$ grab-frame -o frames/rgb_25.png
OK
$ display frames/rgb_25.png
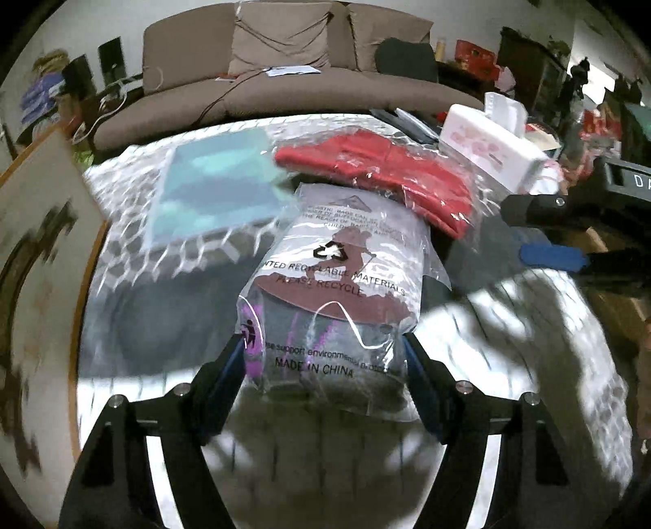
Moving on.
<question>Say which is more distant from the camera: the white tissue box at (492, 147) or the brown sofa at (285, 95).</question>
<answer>the brown sofa</answer>
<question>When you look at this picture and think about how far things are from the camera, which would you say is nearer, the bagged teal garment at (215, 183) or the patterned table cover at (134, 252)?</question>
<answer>the patterned table cover</answer>
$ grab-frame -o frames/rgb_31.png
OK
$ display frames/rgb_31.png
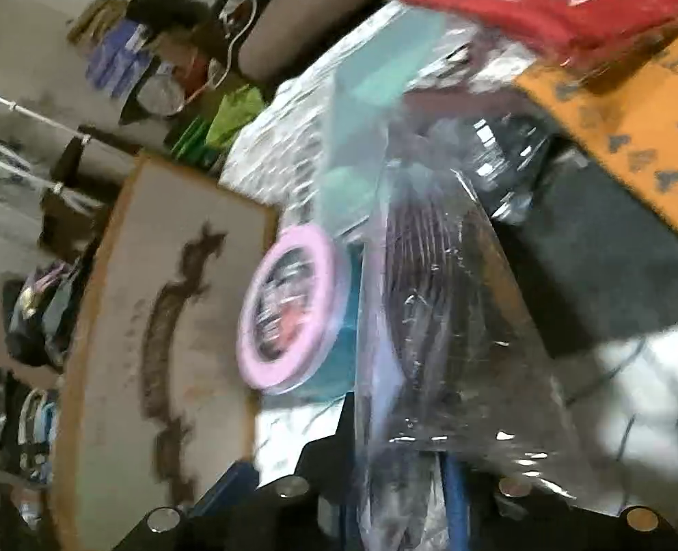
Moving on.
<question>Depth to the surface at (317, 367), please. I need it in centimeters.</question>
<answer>~23.4 cm</answer>
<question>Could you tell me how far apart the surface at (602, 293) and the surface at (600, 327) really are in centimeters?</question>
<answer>~1.5 cm</answer>
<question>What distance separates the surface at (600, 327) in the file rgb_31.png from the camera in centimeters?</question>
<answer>~14.8 cm</answer>
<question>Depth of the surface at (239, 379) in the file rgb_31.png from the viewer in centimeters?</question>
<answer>~33.0 cm</answer>
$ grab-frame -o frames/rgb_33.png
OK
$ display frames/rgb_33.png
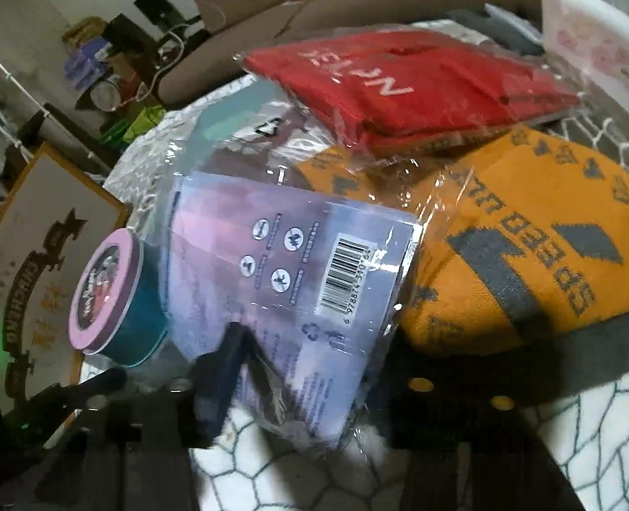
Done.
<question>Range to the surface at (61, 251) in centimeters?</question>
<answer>~21.5 cm</answer>
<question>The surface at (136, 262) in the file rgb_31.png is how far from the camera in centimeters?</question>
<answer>~30.3 cm</answer>
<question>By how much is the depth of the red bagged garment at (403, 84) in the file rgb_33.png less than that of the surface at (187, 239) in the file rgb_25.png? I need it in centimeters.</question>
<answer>9.0 cm</answer>
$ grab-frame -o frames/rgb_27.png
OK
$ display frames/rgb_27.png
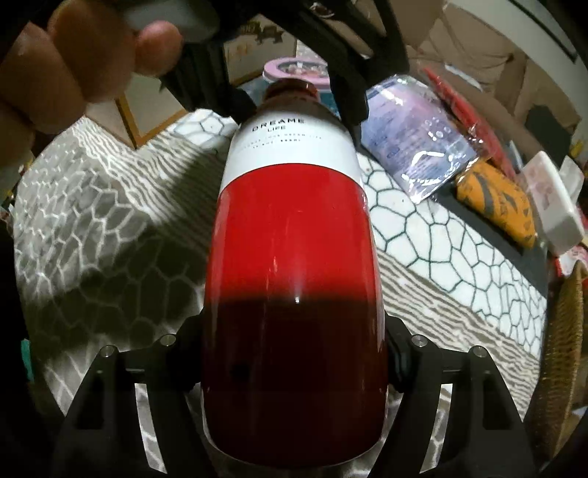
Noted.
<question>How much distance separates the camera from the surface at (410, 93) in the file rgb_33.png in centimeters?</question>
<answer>~11.5 cm</answer>
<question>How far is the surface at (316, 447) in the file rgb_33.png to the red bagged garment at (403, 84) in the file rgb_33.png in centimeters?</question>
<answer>~17.2 cm</answer>
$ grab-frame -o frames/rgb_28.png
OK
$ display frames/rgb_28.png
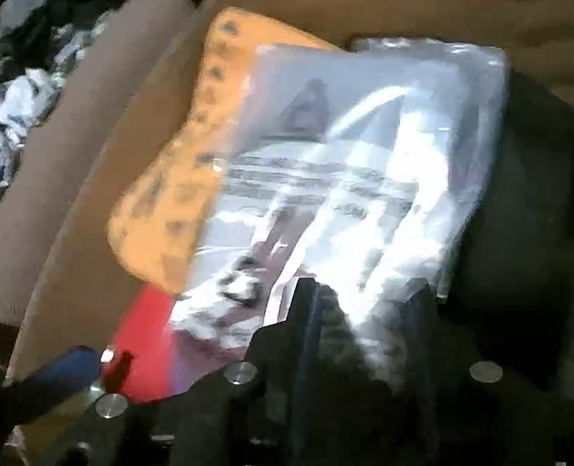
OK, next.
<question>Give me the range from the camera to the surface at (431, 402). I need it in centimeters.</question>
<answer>~7.3 cm</answer>
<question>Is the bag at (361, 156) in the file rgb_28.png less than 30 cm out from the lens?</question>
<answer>yes</answer>
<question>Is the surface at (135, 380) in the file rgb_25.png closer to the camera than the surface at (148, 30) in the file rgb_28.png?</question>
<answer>yes</answer>
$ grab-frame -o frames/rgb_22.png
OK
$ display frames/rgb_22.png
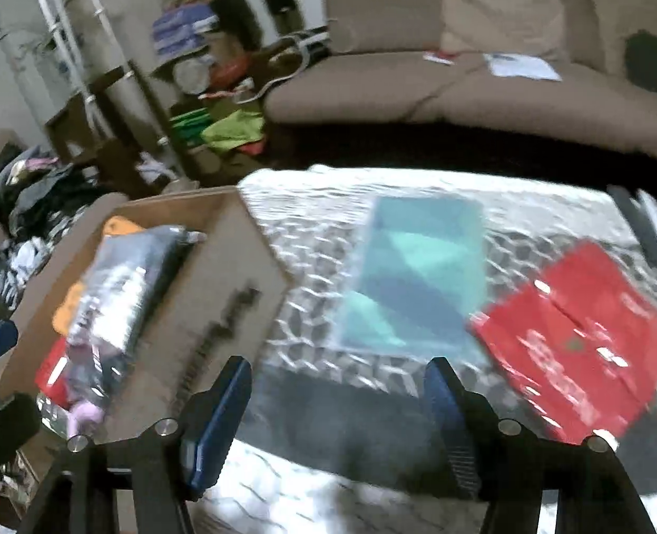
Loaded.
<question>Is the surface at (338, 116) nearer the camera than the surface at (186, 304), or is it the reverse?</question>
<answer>the surface at (186, 304)</answer>
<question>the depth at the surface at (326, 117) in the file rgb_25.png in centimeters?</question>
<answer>~42.2 cm</answer>
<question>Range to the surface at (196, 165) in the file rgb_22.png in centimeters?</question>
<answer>~144.3 cm</answer>
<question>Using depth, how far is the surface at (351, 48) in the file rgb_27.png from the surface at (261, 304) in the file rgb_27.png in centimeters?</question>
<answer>~11.6 cm</answer>
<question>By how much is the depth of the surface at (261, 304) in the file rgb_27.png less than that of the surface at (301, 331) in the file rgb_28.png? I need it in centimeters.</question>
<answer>3.6 cm</answer>
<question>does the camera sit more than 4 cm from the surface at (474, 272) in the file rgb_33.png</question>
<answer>yes</answer>
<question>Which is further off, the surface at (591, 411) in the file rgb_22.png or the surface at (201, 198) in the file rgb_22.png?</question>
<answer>the surface at (201, 198) in the file rgb_22.png</answer>
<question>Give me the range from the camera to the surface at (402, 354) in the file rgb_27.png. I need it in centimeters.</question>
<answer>~6.9 cm</answer>
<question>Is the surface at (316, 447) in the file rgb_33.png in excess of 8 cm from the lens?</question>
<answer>yes</answer>
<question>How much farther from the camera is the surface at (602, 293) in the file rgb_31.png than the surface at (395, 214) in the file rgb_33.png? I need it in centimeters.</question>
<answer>6.0 cm</answer>
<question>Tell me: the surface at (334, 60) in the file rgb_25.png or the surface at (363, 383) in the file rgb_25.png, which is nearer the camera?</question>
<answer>the surface at (363, 383) in the file rgb_25.png</answer>
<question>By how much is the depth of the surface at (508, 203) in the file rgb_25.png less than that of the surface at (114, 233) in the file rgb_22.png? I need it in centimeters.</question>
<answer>25.9 cm</answer>
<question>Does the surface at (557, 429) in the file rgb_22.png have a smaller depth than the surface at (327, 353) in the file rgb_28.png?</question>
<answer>no</answer>
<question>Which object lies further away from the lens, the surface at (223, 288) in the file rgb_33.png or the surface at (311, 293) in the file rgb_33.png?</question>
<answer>the surface at (223, 288) in the file rgb_33.png</answer>
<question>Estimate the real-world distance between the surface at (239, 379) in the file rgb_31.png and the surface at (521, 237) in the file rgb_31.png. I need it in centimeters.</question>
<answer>~24.1 cm</answer>
